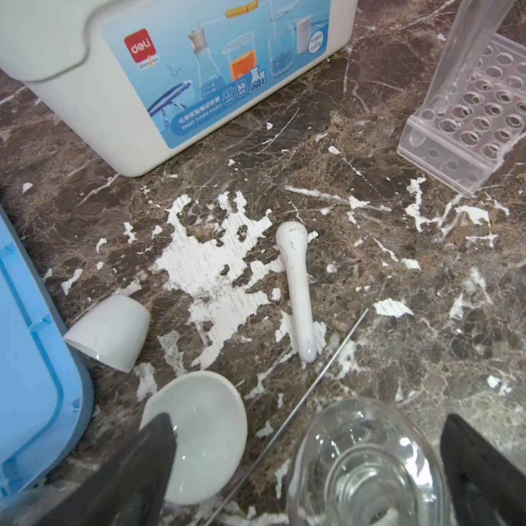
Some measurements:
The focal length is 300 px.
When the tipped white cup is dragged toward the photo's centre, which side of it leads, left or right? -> Right.
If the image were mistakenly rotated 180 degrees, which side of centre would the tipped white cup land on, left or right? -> Right.
